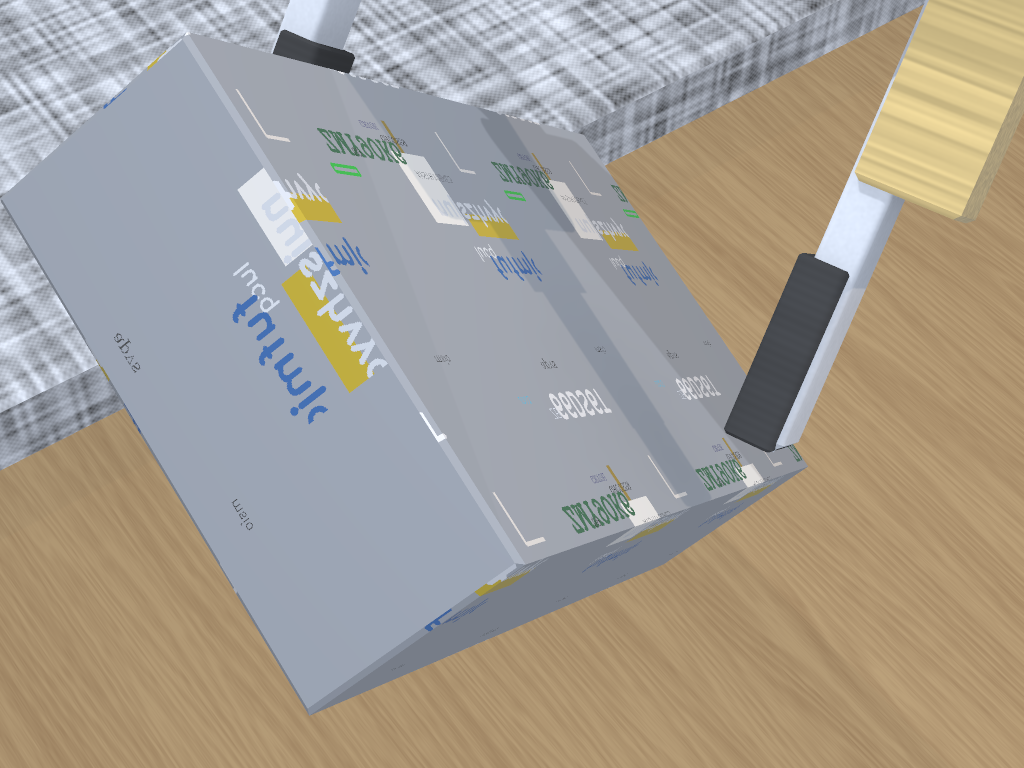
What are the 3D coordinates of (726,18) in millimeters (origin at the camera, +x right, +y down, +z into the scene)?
(79, -135, 686)

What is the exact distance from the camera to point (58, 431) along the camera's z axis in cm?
58.3

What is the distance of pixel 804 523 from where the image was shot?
130.2 centimetres

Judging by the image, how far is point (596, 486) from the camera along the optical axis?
0.879 feet

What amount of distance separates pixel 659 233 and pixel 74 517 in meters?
0.51

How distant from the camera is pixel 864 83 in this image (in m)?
1.61

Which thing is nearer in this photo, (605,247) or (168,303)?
(168,303)

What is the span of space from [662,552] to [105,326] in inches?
5.43

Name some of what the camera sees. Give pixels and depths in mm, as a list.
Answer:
- box (387, 354): 236 mm

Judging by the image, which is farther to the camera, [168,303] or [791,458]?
[791,458]

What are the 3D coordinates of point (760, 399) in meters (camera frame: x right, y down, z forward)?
(0.039, 0.002, 0.291)

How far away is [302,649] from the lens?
0.793ft

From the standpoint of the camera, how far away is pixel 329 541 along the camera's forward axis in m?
0.24

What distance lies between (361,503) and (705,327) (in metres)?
0.15

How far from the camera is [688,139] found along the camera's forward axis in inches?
61.29

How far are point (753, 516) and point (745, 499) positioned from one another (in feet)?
3.15

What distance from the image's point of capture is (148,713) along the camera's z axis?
1194 mm

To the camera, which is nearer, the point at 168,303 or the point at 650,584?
the point at 168,303
